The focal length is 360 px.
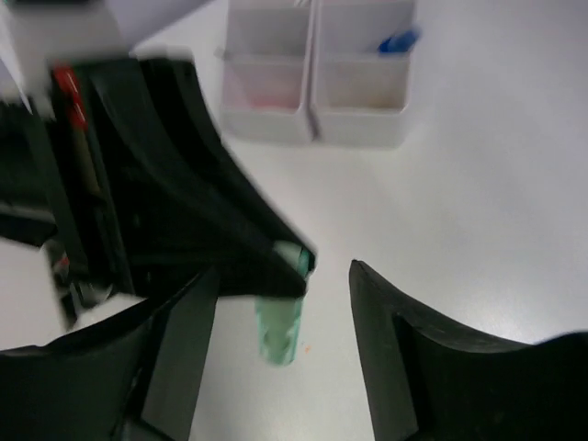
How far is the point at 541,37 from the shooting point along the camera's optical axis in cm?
41.1

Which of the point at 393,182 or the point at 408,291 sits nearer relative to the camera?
the point at 408,291

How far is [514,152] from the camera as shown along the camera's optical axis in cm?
37.6

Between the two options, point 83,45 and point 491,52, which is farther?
point 491,52

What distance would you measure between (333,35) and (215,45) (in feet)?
0.714

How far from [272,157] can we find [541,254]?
29.9cm

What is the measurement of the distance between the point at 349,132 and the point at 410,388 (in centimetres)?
34.5

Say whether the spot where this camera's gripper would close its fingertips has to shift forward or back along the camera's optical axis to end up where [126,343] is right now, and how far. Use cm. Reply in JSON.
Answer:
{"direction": "back", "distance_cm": 7.7}

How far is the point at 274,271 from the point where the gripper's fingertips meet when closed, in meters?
0.016

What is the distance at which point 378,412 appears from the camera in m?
0.105

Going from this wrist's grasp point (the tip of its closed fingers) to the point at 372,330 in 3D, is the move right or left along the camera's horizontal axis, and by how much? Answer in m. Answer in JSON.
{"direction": "right", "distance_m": 0.028}

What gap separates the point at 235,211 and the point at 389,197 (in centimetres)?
26.6

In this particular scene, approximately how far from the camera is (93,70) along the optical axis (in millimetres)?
121

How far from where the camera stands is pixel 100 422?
0.065m

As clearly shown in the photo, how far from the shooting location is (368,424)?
12.92 inches

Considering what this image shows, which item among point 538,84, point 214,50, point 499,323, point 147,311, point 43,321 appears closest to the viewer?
point 147,311

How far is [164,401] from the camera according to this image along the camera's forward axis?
92 mm

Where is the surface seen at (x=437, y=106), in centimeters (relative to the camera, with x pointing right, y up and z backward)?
(16.2, 13.4, -41.2)

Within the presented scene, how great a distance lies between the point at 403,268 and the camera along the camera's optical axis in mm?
364

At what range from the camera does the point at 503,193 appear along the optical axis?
0.366 meters

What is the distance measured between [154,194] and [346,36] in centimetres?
31.9

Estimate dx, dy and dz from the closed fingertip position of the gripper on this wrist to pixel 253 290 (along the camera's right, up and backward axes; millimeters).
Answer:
(-14, -12, -18)

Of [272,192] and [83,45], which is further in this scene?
[272,192]

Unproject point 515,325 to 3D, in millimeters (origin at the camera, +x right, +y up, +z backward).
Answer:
(200, -93, -327)

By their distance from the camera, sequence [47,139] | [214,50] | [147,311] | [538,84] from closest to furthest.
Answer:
[147,311], [47,139], [538,84], [214,50]

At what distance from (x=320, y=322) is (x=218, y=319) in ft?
0.362

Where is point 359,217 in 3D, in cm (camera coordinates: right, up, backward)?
(6.9, 0.6, -39.1)
